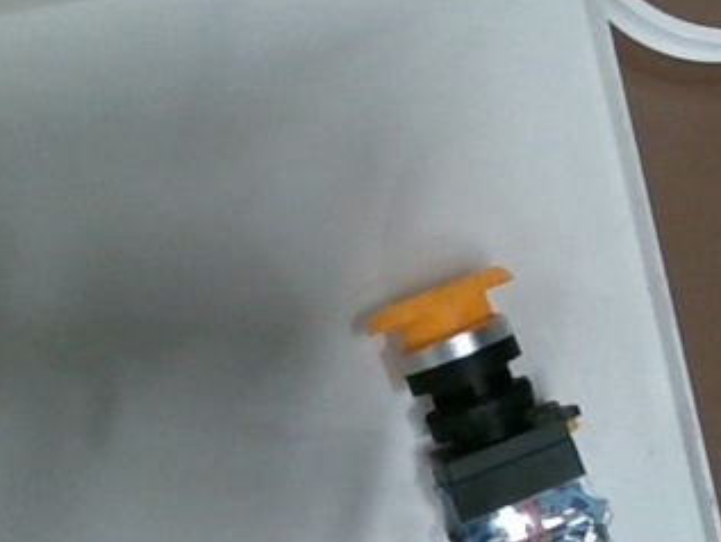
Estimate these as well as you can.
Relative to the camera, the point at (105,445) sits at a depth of twenty-three centimetres.
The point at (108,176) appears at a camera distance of twenty-four centimetres.
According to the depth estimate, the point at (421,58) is twenty-five centimetres from the camera.
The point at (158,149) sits twenty-five centimetres from the camera.
